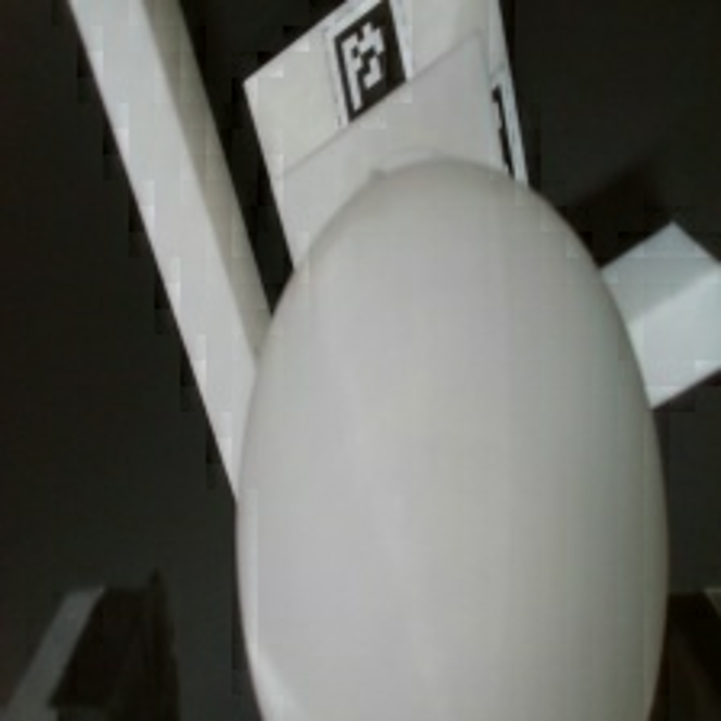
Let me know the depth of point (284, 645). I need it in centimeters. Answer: 6.2 cm
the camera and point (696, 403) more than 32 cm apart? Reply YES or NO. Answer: NO
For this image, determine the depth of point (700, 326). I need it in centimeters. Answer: 16.9 cm
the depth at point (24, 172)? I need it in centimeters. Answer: 19.4 cm
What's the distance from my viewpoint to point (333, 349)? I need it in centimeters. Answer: 6.0 cm
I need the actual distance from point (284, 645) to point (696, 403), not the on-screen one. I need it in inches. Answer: 8.2 in
